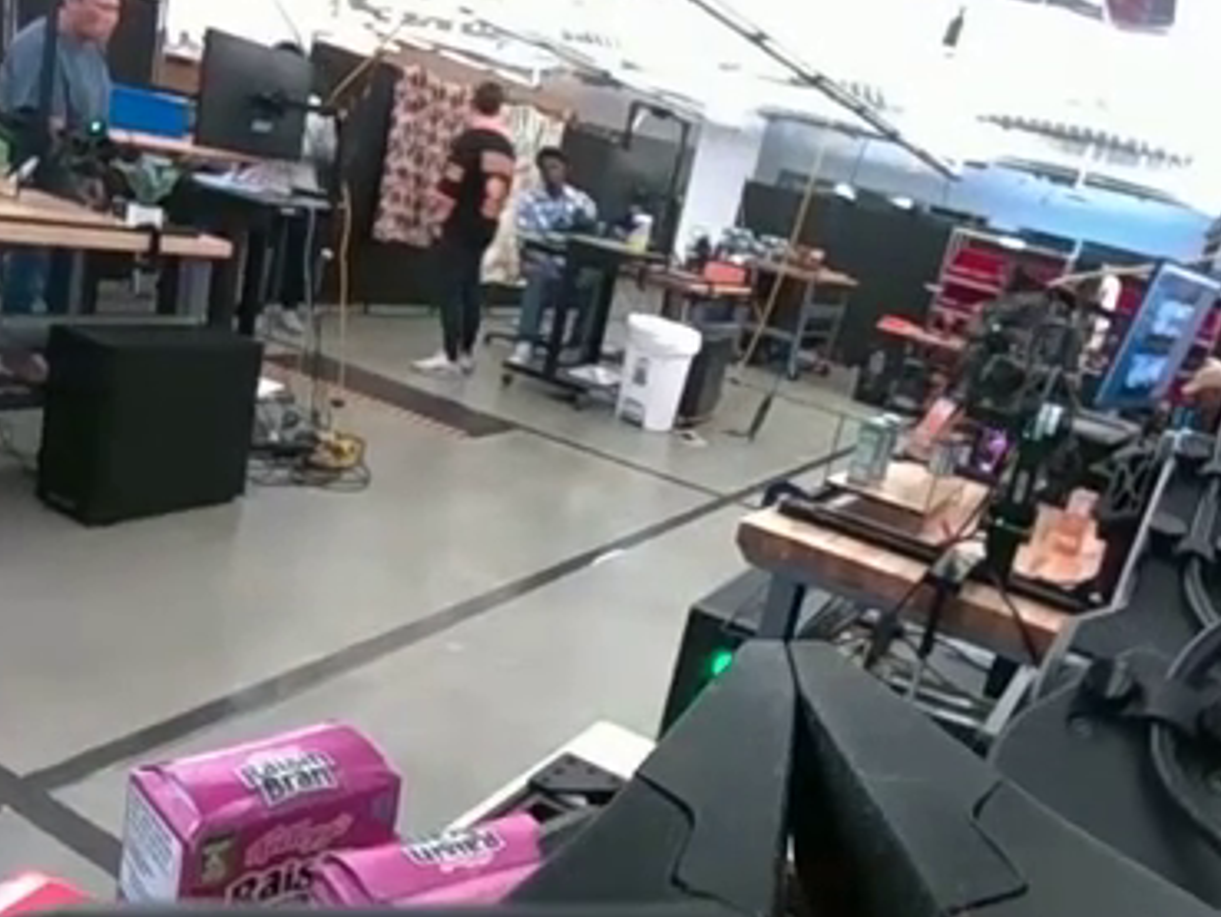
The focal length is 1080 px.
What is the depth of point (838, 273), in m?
5.553
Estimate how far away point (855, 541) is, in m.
1.897
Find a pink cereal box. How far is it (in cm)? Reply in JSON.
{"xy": [239, 812], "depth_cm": 31.7}
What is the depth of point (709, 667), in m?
2.413
